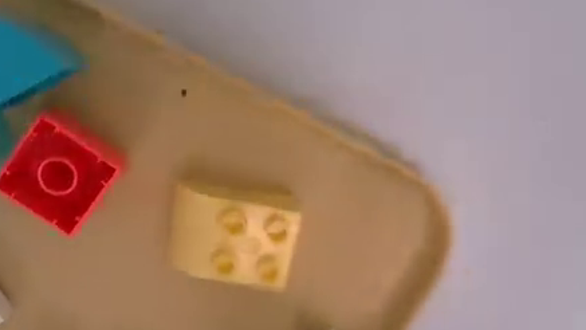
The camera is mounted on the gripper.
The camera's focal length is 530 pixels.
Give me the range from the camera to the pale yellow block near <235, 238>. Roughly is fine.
0.20 metres
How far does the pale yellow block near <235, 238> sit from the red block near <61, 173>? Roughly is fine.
0.07 metres
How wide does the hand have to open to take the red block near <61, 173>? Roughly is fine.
0.03 metres
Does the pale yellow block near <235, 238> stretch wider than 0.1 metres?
No
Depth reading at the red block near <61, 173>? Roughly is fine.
0.18 metres
